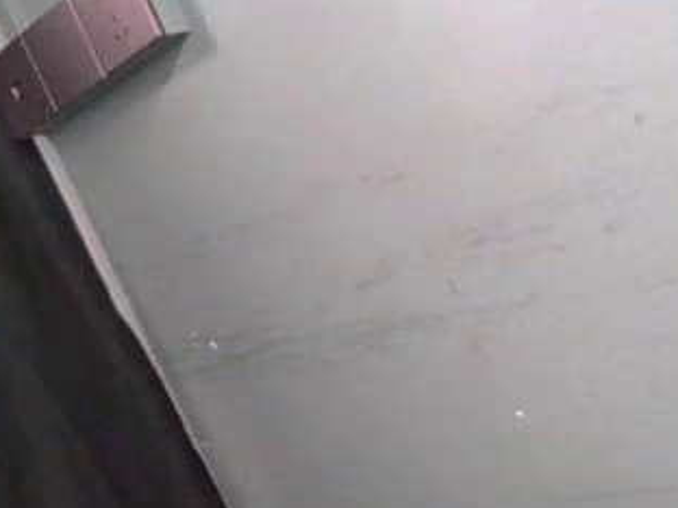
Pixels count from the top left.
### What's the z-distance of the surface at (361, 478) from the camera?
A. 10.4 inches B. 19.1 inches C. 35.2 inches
C. 35.2 inches

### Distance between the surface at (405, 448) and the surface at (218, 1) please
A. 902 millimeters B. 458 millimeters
B. 458 millimeters

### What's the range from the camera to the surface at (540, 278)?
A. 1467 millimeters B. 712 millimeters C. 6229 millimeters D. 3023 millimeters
B. 712 millimeters

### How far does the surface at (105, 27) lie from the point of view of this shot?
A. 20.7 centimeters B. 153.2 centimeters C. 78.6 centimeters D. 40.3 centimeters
C. 78.6 centimeters

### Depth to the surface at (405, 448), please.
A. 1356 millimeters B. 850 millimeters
B. 850 millimeters

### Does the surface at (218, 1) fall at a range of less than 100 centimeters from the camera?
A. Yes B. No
A. Yes

